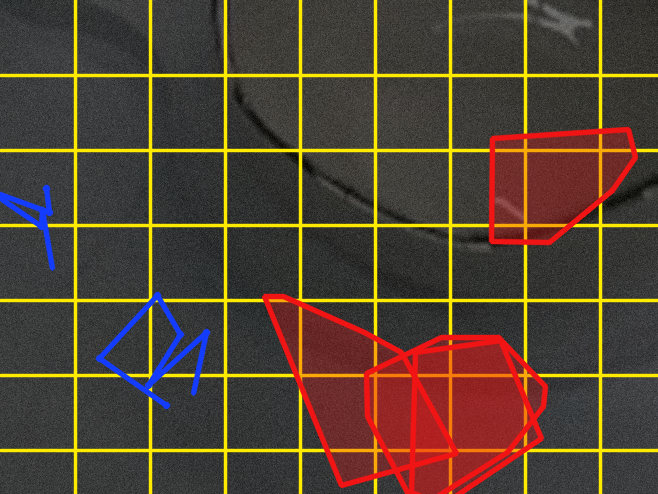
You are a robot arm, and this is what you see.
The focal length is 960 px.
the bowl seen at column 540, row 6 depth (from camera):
10.9 in
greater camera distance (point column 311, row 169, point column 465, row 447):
Point column 465, row 447
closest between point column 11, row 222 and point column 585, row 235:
Point column 585, row 235
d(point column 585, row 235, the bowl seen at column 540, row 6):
4.1 in
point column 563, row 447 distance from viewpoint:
10.0 in
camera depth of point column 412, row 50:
11.3 in
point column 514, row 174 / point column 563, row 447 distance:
2.8 in
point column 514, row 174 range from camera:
10.8 in
